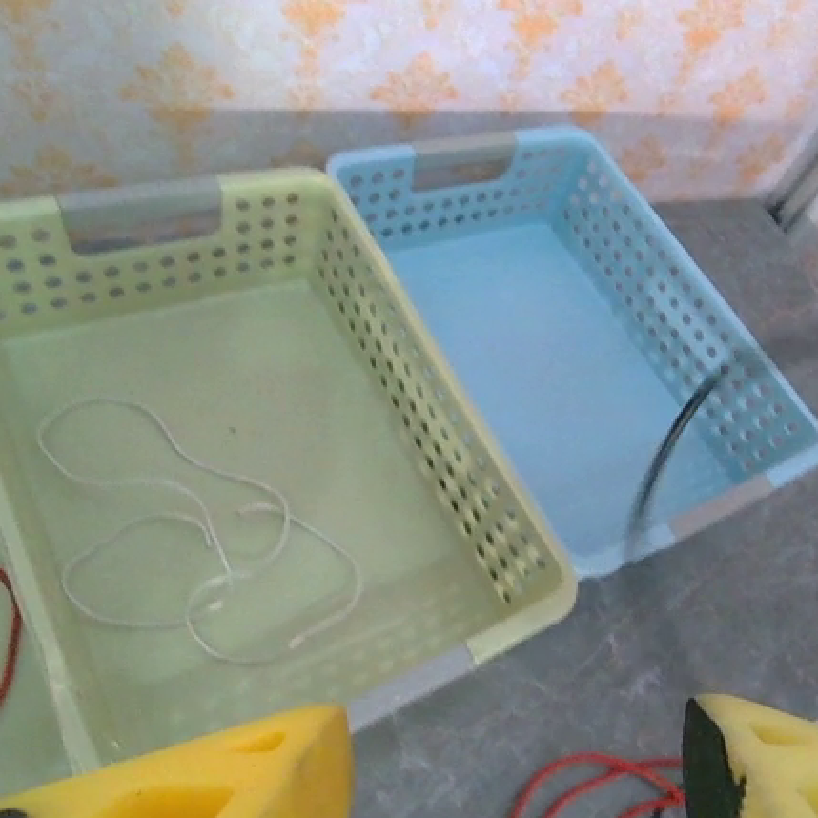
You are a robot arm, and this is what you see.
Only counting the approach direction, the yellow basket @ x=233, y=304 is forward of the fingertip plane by 39 cm.
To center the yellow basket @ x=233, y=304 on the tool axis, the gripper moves 18 cm to the left and 4 cm down.
